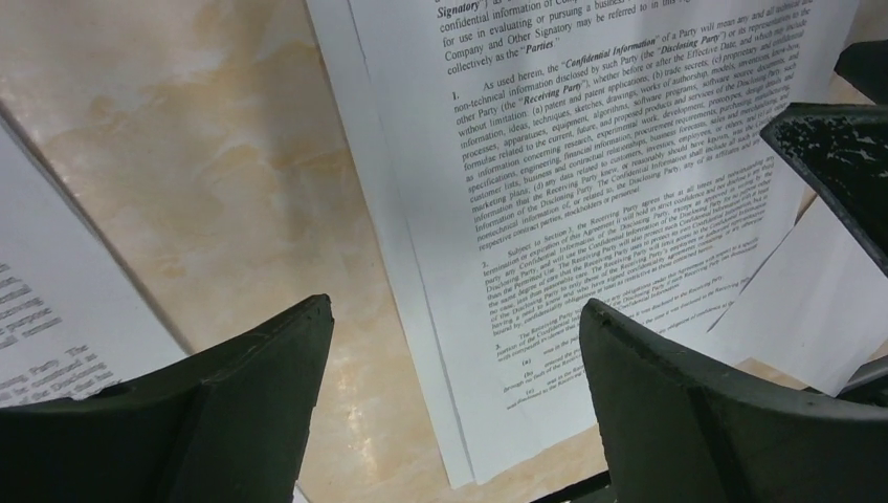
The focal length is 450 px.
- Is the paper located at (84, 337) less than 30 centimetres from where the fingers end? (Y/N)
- Y
